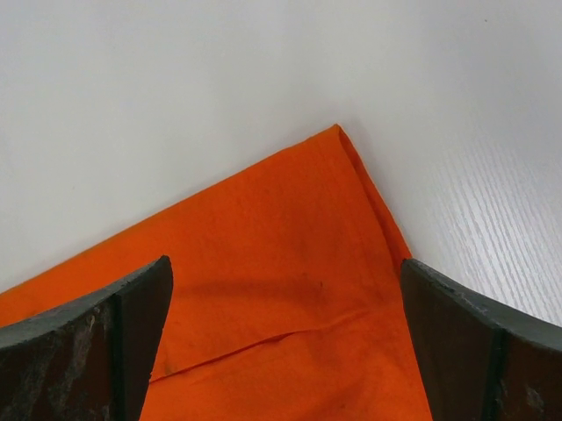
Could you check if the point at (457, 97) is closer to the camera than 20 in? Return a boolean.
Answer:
true
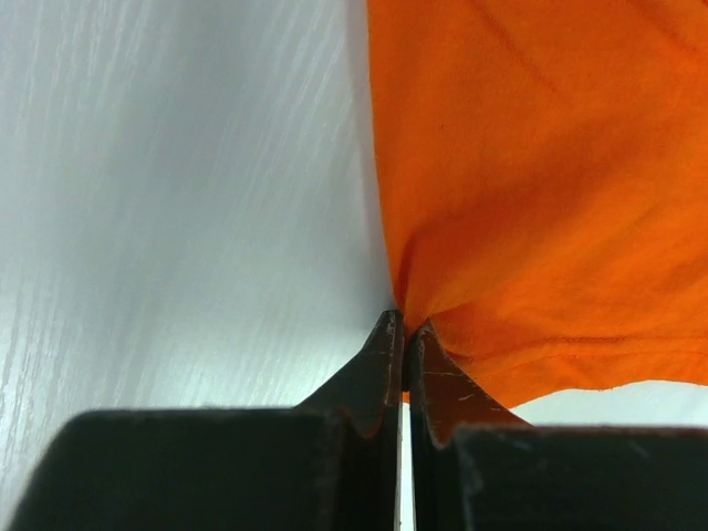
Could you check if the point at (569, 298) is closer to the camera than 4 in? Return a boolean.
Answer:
false
